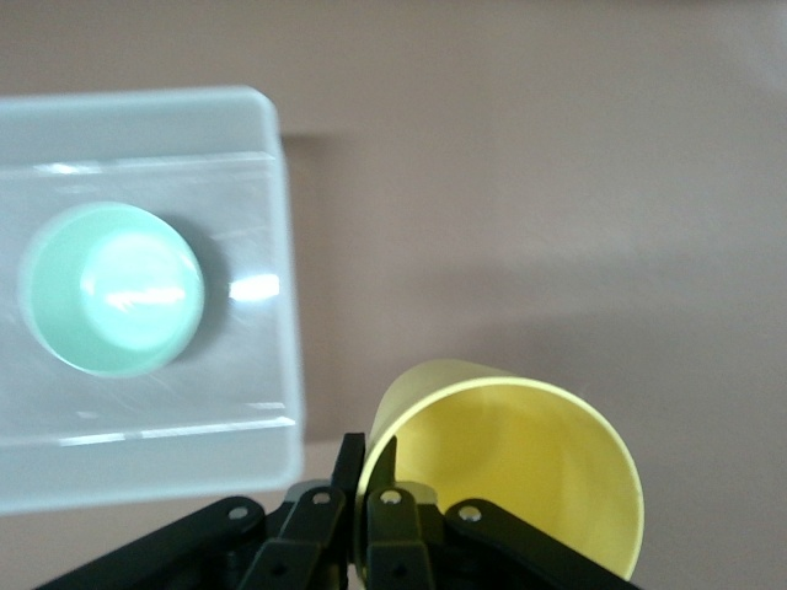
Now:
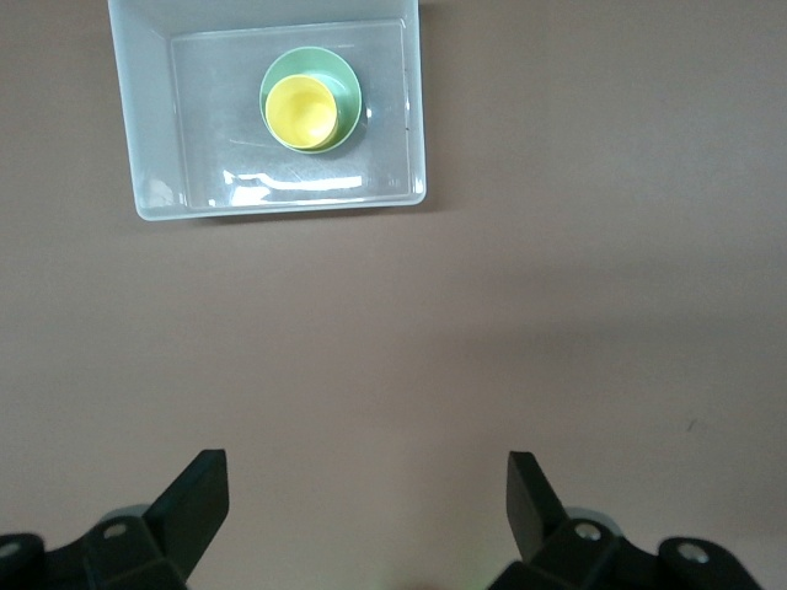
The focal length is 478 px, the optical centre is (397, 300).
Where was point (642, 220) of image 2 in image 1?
[644, 442]
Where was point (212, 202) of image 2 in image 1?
out of view
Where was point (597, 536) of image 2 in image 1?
on the gripper
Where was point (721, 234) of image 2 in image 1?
[755, 457]
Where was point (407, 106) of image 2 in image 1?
[286, 284]
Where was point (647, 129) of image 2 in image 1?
[643, 313]
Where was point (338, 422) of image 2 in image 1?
out of view
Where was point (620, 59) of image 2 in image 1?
[600, 216]
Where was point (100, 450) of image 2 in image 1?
out of view
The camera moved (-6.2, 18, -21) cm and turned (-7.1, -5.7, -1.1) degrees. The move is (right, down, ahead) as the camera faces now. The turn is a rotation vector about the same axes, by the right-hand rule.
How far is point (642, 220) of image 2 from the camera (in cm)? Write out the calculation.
Match in image 1: (644, 442)
Lens distortion: small
Corrected for the turn = (644, 442) rotated by (7.1, 5.7, 1.1) degrees = (697, 391)
Parallax in y = 391 - 220 = 171 px
Pixels from centre = 391 - 300 = 91 px
Depth = (focal length * move down - pixels from centre * move ahead) / parallax = (478 * 18 - 91 * (-21)) / 171 = (8604 - (-1911)) / 171 = 10515 / 171 = 61.5 cm
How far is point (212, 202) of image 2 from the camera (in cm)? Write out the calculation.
Match in image 1: out of view, so can't triangulate
Estimated depth ~ 61.7 cm
